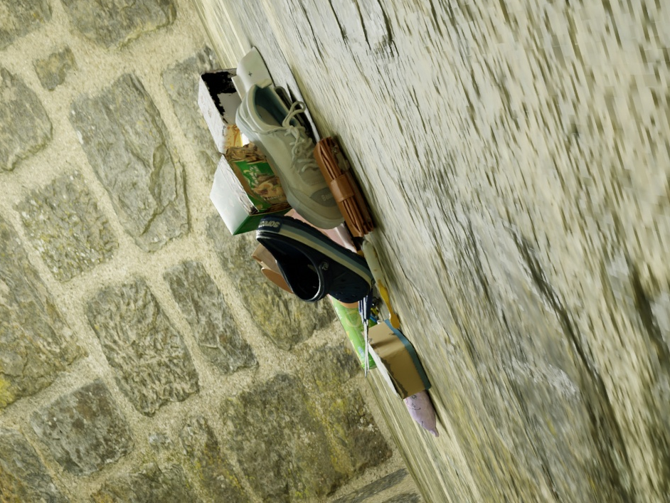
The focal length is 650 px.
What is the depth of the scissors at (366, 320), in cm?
107.6
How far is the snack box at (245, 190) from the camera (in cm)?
99.1
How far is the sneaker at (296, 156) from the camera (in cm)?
93.1
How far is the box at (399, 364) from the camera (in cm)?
107.8
